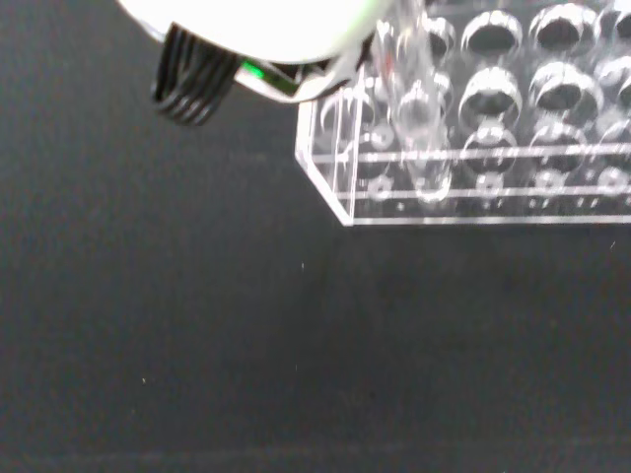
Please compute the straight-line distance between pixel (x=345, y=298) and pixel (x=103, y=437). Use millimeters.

131mm

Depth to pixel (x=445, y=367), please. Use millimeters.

253mm

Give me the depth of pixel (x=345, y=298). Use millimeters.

272mm

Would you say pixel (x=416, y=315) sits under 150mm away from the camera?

no

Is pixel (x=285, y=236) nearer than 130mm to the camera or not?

no

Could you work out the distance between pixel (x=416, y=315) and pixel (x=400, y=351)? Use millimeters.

17mm

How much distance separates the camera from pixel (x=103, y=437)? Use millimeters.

283mm

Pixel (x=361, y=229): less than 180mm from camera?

no

